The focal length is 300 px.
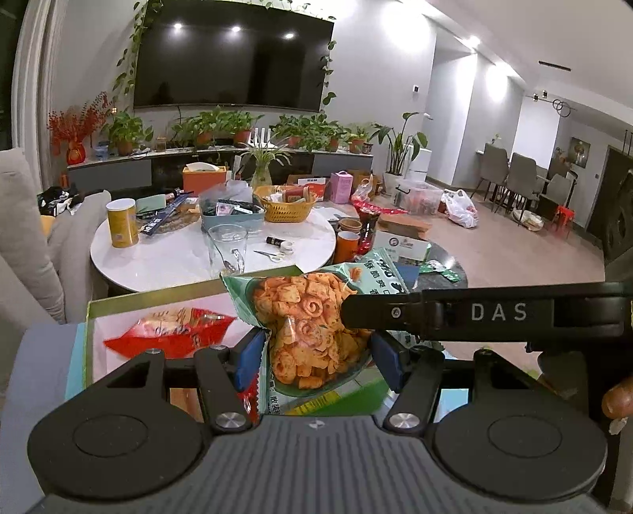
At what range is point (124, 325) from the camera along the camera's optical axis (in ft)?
0.96

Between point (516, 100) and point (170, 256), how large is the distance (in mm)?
5740

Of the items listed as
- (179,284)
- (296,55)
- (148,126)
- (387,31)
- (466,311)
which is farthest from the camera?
(387,31)

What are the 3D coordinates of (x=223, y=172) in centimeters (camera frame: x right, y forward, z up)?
(-35.6, 106.7, 35.8)

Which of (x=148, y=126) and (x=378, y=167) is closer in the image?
(x=148, y=126)

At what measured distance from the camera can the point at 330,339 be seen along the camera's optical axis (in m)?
0.14

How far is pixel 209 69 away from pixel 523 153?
5113mm

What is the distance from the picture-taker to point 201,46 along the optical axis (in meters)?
1.66

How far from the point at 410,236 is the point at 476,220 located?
236.7 cm

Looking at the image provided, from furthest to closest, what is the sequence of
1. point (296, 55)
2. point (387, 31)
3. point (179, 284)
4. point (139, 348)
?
point (387, 31) > point (296, 55) > point (179, 284) > point (139, 348)

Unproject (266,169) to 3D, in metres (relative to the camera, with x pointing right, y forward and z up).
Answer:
(-0.191, 1.103, 0.375)

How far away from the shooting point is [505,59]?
9.330 ft

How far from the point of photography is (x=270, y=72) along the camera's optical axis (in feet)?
6.64

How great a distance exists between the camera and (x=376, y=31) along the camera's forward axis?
87.45 inches

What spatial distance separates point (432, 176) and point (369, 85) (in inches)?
76.92

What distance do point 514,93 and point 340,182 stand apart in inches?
165.17

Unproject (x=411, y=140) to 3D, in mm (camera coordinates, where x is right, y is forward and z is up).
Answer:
(1000, 2797, 1307)

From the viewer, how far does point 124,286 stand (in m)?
0.55

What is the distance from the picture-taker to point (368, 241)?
36.12 inches

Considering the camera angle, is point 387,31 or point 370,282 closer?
point 370,282

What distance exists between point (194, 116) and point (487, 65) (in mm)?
4132

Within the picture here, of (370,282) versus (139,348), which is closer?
(370,282)

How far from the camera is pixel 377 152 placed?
2836mm
